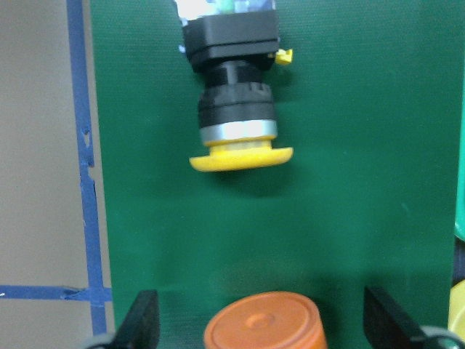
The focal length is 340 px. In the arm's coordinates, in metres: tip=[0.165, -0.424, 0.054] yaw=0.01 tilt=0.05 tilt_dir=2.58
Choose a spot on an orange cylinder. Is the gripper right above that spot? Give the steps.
Orange cylinder: pixel (263, 323)
Where the gripper would land: (258, 296)
Gap right in the image ≈ 0.001 m
Gap up in the image ≈ 0.001 m
Image right, in the arm's axes = (cos(yaw), sin(yaw)) = (cos(0.01), sin(0.01)) = (1.000, 0.010)
Image up, in the arm's axes = (-sin(yaw), cos(yaw)) = (-0.010, 1.000)
Move = gap right × image right + gap up × image up = 0.001 × (1.000, 0.010) + 0.001 × (-0.010, 1.000) = (0.001, 0.001) m
Target = tip + move = (0.165, -0.424) + (0.001, 0.001) = (0.166, -0.423) m
Distance to move = √(0.001² + 0.001²) = 0.001 m
Lined up (within 0.02 m)? 0.001 < 0.02, so yes
